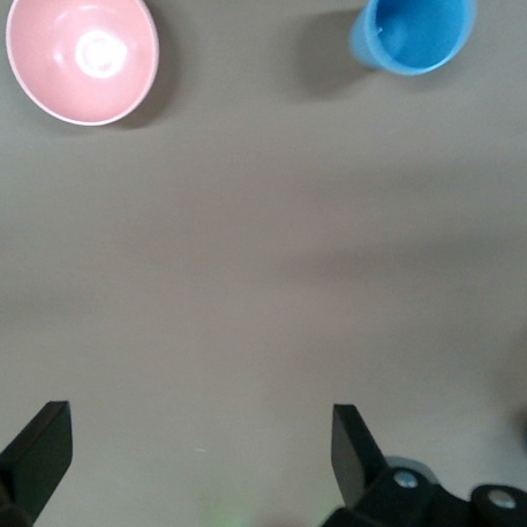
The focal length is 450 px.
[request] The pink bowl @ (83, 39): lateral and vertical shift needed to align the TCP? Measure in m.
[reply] Left by 0.141m, up by 0.240m.
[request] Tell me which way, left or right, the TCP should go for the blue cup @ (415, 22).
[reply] Right.
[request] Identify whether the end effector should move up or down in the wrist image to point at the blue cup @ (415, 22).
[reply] Up.
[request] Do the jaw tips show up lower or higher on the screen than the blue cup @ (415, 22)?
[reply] Lower.
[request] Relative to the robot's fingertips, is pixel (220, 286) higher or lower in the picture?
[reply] Higher.
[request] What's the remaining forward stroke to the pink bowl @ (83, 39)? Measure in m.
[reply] 0.317m.
